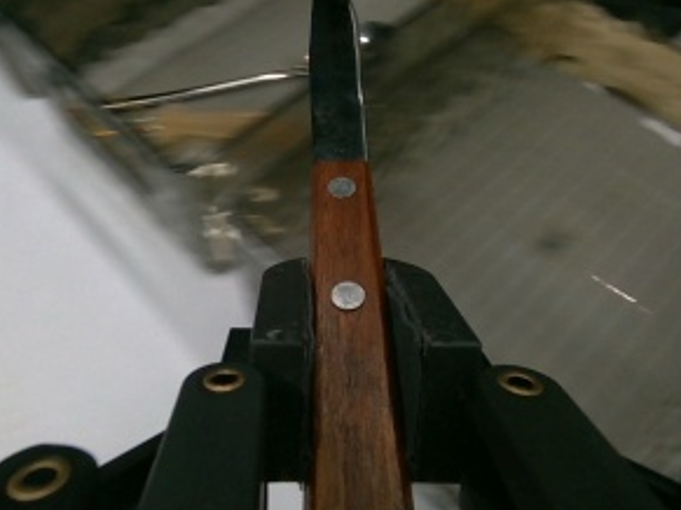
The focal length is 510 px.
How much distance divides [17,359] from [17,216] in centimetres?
8.2

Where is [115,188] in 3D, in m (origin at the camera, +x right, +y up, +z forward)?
(-0.120, 0.036, 0.261)

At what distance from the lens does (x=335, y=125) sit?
116 millimetres

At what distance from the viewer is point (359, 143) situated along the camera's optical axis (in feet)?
0.37

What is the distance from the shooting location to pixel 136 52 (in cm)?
31.9

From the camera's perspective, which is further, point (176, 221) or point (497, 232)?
point (497, 232)

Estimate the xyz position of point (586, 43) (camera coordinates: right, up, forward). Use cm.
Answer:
(14.2, 12.4, 31.2)

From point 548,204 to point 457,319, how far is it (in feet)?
0.68

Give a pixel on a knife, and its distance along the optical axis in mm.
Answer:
[347,272], 90 mm

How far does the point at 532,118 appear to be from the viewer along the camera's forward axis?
0.970ft

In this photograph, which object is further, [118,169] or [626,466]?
[118,169]

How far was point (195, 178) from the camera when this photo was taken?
0.18 m

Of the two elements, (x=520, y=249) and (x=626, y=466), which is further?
(x=520, y=249)

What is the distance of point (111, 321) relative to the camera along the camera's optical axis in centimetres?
22.1

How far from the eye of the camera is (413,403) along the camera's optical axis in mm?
74

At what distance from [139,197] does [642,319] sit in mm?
237

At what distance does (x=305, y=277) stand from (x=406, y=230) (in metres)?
0.16

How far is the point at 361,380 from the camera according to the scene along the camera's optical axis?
0.256 ft
